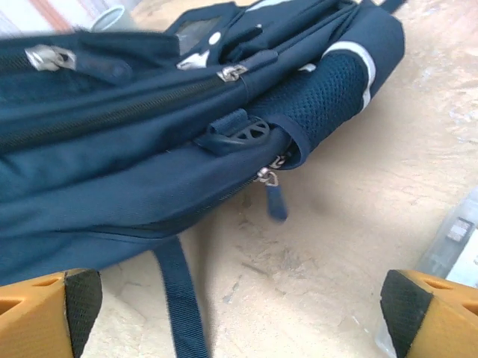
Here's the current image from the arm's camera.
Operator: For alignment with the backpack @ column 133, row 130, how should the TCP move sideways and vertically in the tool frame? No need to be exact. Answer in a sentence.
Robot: Correction is 2 inches to the left and 1 inch up.
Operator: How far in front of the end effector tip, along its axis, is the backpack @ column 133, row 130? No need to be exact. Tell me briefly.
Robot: 3 inches along the approach axis.
